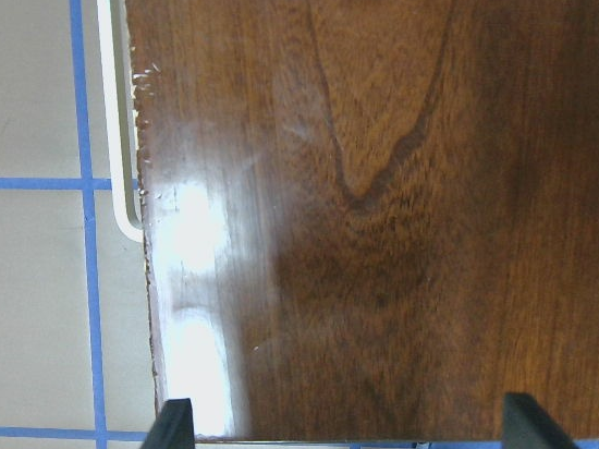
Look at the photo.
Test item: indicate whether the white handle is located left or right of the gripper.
left
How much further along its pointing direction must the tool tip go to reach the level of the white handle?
13.3 centimetres
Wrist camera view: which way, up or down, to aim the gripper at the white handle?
up
